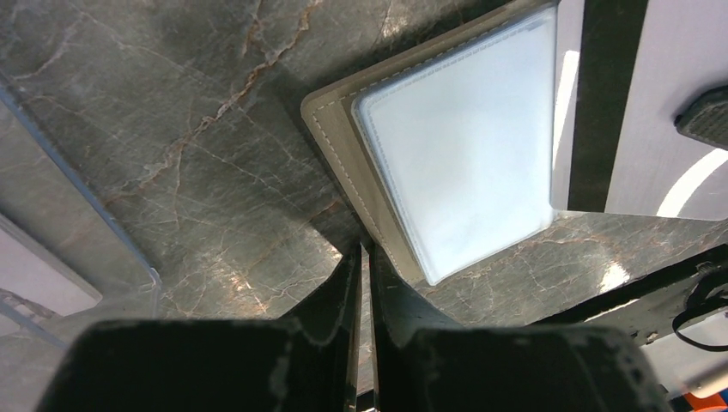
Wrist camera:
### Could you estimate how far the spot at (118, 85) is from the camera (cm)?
Maybe 8.6 cm.

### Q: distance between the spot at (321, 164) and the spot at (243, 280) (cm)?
It's about 6.0 cm.

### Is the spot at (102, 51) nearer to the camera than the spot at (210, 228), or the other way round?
The spot at (102, 51), it seems.

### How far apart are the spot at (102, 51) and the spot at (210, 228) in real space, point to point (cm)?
Somewhere around 5.9 cm.

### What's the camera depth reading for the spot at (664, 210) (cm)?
Its depth is about 13.4 cm.

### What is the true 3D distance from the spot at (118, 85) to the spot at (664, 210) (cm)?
It's about 17.5 cm.

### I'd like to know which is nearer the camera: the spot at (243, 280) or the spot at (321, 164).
I'd say the spot at (321, 164).

